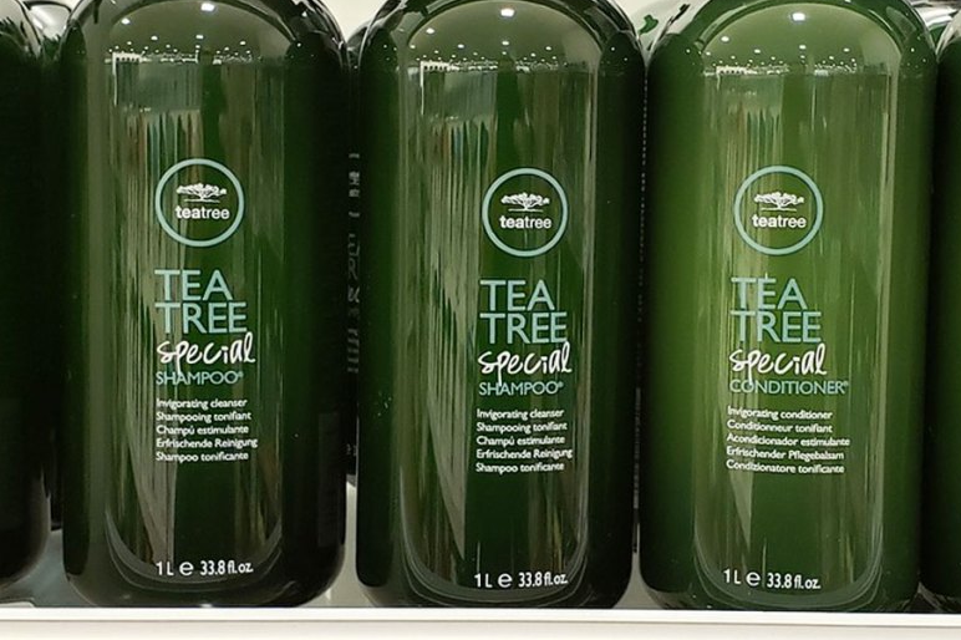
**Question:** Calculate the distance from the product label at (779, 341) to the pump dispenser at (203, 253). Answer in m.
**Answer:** The distance separating the product label at (779, 341) and the pump dispenser at (203, 253) is roughly 0.187 m.

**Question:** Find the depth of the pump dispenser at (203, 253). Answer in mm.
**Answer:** The depth of the pump dispenser at (203, 253) is 605 mm.

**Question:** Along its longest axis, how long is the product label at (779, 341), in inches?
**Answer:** The overall length of the product label at (779, 341) works out to 5.3 in.

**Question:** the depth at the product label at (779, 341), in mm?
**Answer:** From the viewpoint of this photo, the product label at (779, 341) is 604 mm away.

